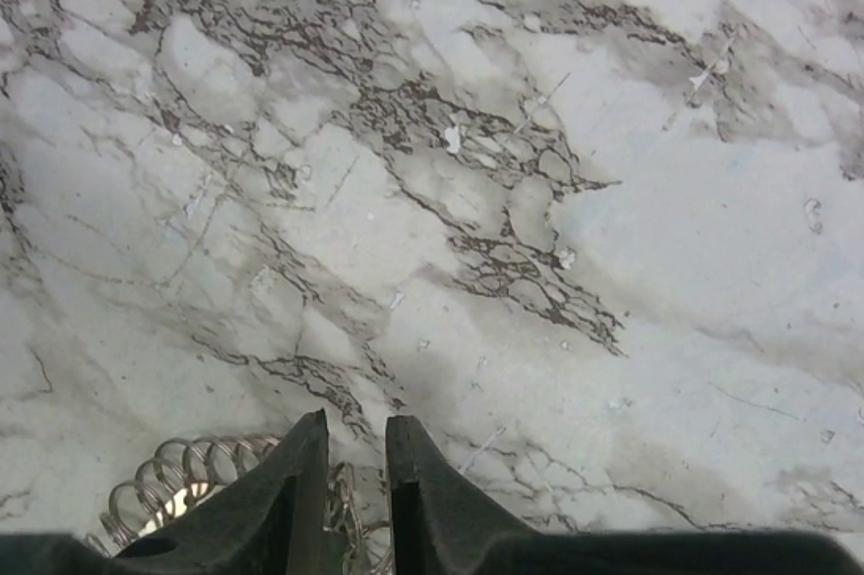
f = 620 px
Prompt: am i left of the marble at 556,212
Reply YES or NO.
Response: YES.

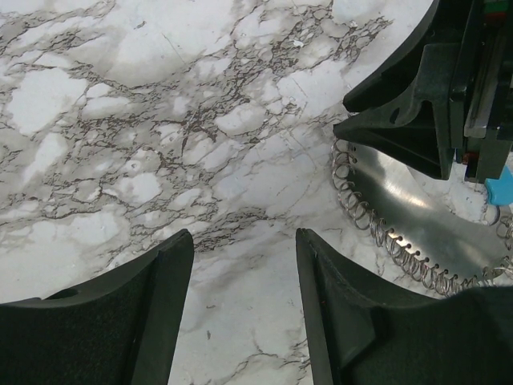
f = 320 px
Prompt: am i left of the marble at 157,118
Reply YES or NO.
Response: NO.

